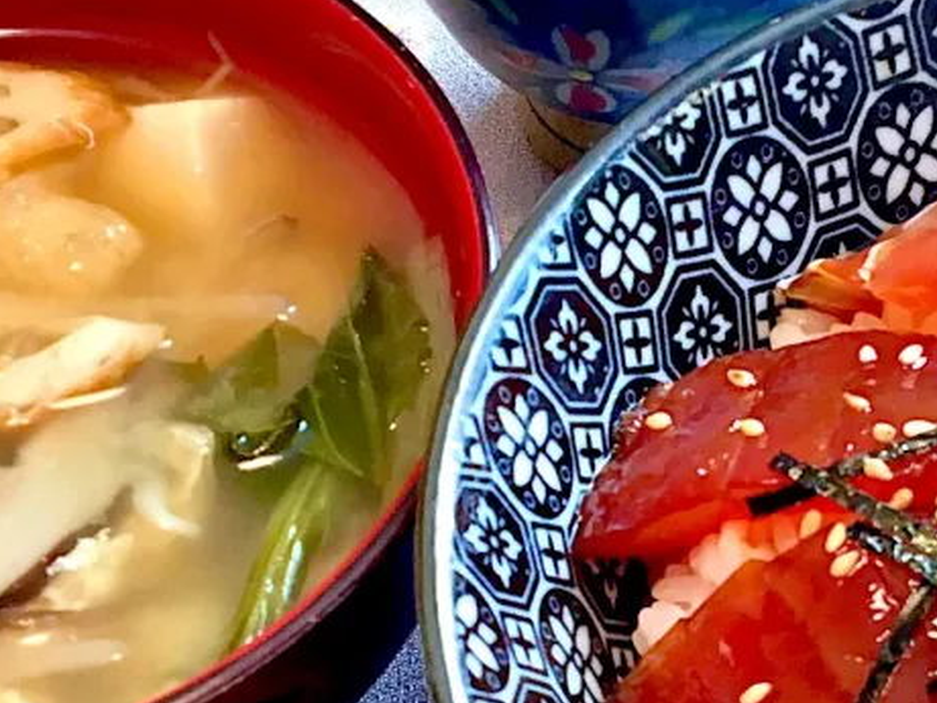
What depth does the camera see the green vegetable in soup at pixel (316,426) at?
326 millimetres

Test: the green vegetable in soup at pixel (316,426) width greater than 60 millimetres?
No

